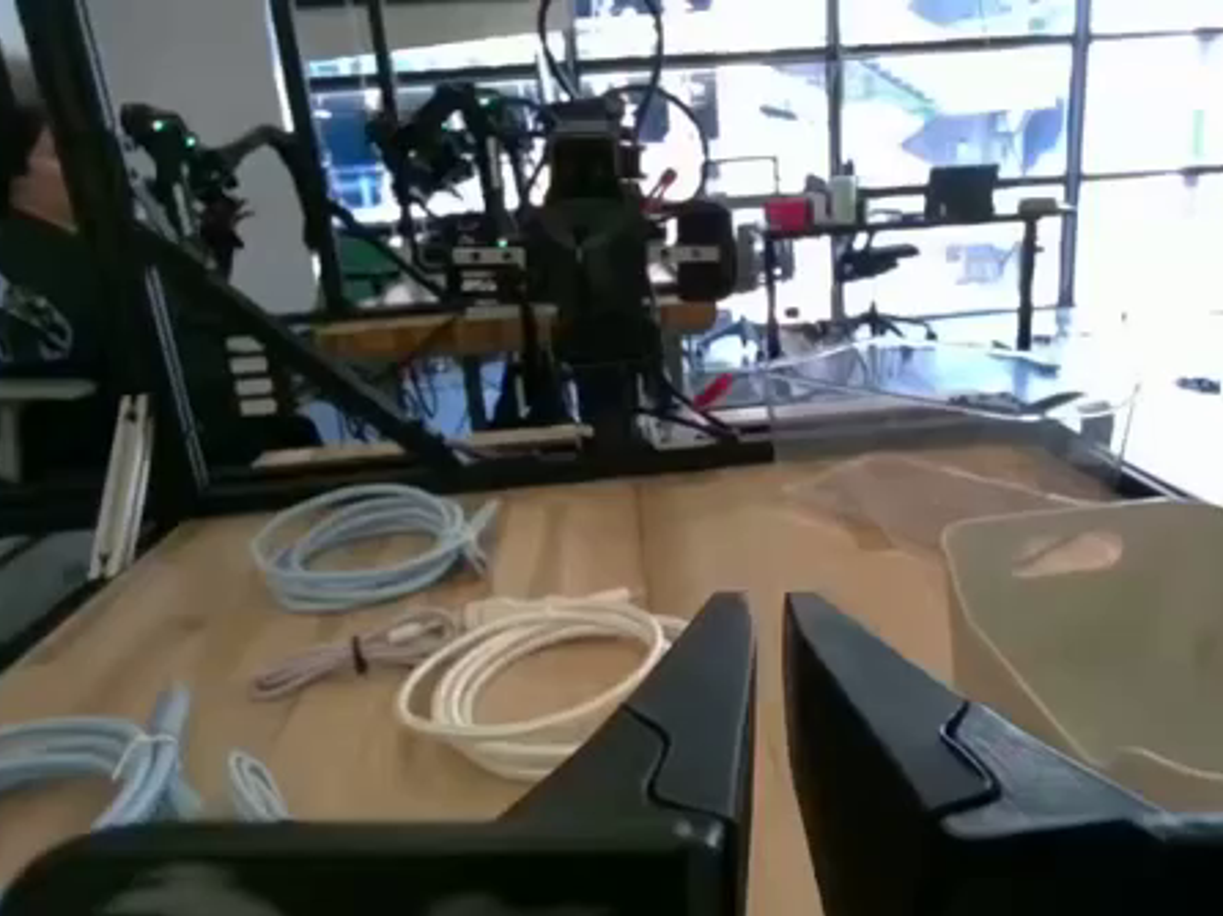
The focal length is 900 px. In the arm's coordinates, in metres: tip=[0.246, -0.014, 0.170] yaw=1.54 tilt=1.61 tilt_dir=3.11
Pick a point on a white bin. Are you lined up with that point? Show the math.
White bin: pixel (1188, 654)
Going straight down, the gripper lands: below the image
Gap right in the image ≈ 0.205 m
Gap up in the image ≈ 0.281 m
Image right, in the arm's axes = (cos(yaw), sin(yaw)) = (cos(1.54), sin(1.54)) = (0.031, 1.000)
Image up, in the arm's axes = (-sin(yaw), cos(yaw)) = (-1.000, 0.031)
Move = gap right × image right + gap up × image up = 0.205 × (0.031, 1.000) + 0.281 × (-1.000, 0.031) = (-0.275, 0.214) m
Goal = tip + move = (0.246, -0.014) + (-0.275, 0.214) = (-0.029, 0.200) m
Length of the move = √((-0.275)² + 0.214²) = 0.348 m
Lined up (within 0.02 m)? 0.348 ≥ 0.02, so no
